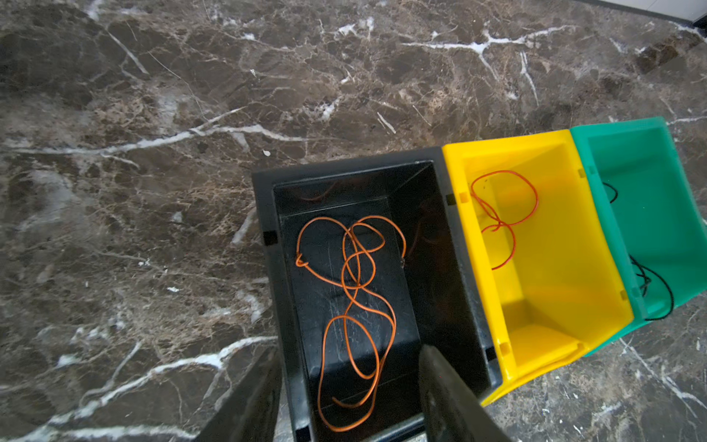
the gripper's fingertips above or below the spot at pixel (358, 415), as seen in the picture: above
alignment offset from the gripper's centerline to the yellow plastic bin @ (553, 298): 0.18 m right; 0.07 m down
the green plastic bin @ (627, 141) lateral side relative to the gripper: right
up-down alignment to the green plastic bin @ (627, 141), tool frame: 0.05 m up
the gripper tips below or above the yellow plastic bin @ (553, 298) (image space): below
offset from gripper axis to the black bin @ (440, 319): 0.07 m right; 0.05 m down
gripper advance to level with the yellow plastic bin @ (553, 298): 0.10 m
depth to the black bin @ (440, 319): 0.18 m
